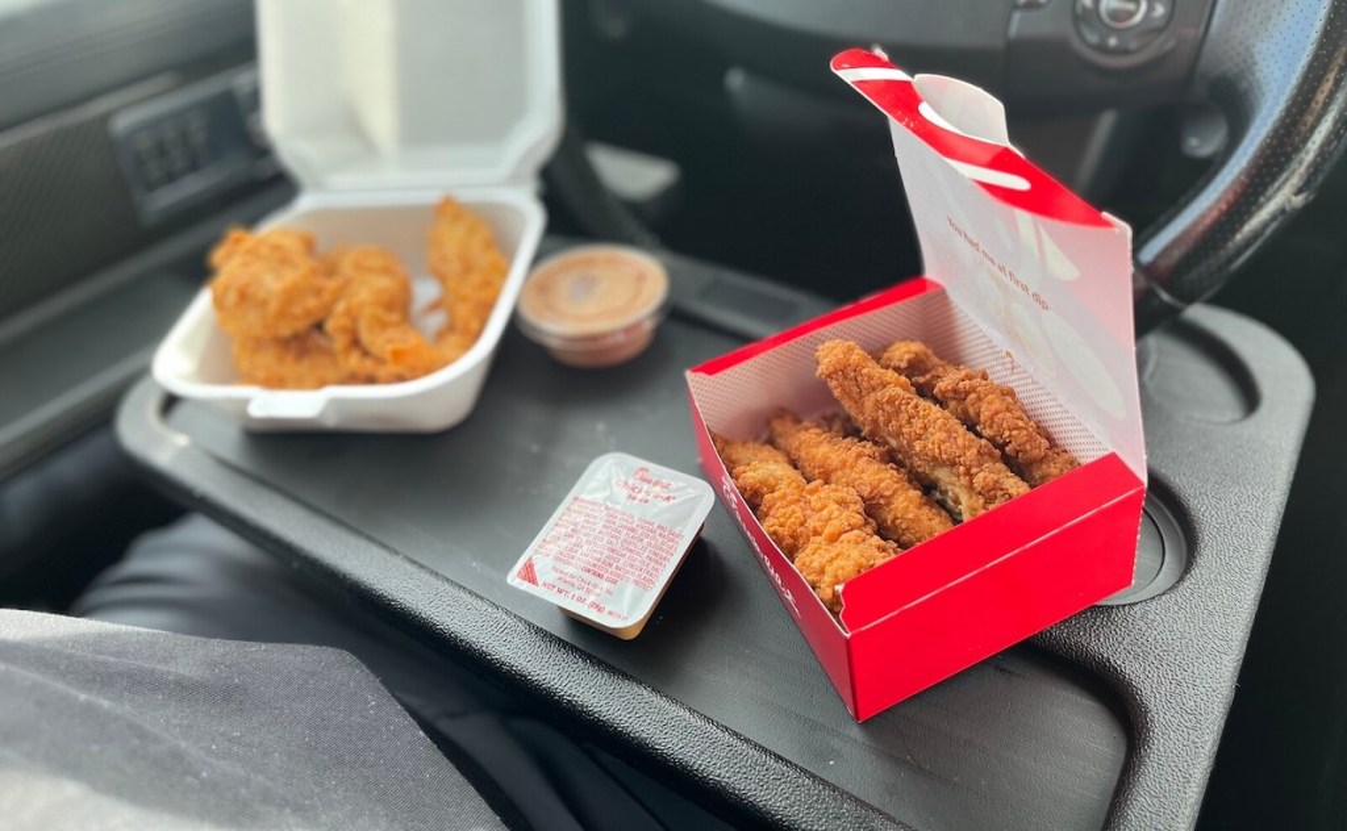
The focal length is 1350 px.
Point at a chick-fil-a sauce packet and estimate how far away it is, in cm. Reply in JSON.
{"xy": [616, 542], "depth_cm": 49.0}
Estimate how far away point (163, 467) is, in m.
0.596
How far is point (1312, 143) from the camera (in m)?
0.495
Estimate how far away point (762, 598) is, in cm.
48.8
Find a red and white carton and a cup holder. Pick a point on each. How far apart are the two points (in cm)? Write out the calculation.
Red and white carton: pixel (1005, 325), depth ≈ 46.7 cm
Cup holder: pixel (1155, 555), depth ≈ 48.5 cm
Difference across the image ≈ 10.0 cm
Depth difference = 48.5 - 46.7 = 1.8 cm
Distance = sqrt(difference across the image^2 + depth difference^2) = sqrt(10.0^2 + 1.8^2) = 10.2 cm
